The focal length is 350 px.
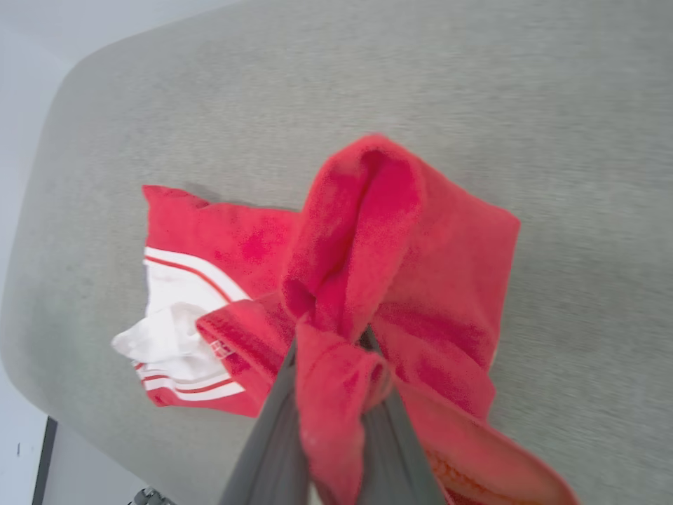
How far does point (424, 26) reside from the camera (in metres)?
0.26

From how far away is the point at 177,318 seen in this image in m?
0.25

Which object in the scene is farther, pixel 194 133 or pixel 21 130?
pixel 21 130

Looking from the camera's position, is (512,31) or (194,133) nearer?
(512,31)

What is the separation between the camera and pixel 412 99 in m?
0.24

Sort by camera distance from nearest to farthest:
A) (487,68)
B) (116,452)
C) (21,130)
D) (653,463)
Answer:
(653,463), (487,68), (116,452), (21,130)

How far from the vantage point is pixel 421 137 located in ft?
0.75

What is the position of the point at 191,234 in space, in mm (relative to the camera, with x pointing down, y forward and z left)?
(-14, 269, 114)

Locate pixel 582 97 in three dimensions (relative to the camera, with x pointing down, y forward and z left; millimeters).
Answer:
(-90, 199, -143)

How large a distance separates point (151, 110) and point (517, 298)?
0.40m

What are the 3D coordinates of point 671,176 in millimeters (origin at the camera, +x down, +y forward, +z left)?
(-39, 174, -172)

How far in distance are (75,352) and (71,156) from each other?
0.25m

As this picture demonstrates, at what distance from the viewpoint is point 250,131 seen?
0.29 metres

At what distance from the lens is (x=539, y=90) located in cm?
20.9

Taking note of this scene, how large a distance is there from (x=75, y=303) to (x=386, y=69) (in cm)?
39.1

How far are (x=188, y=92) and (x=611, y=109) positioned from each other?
35.7 centimetres

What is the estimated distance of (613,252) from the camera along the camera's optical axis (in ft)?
0.58

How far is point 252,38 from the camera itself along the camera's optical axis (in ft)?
1.10

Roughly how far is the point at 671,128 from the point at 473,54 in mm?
122

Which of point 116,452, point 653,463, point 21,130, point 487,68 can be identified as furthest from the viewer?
point 21,130

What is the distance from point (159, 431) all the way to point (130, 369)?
64mm

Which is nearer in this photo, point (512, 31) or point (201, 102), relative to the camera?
point (512, 31)

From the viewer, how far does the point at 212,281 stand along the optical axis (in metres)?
0.25
